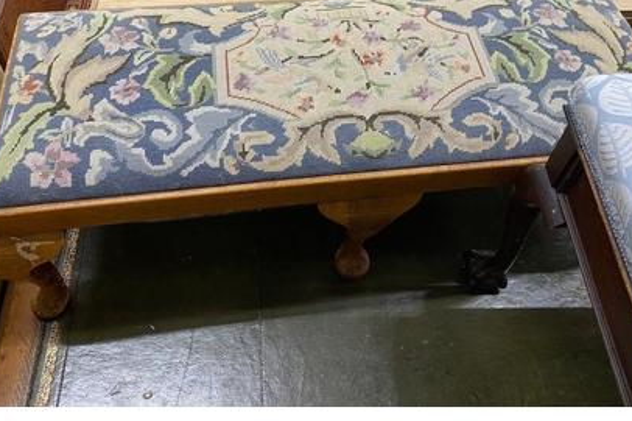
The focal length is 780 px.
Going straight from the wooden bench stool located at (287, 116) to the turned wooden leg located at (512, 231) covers 395mm.
